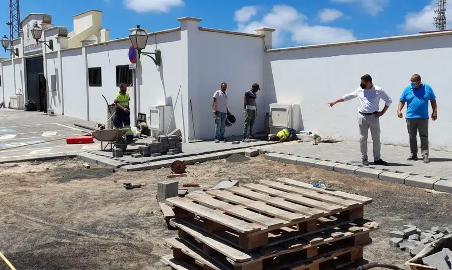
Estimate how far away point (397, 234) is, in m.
5.363
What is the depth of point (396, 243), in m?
5.219
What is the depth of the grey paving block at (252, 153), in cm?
1167.2
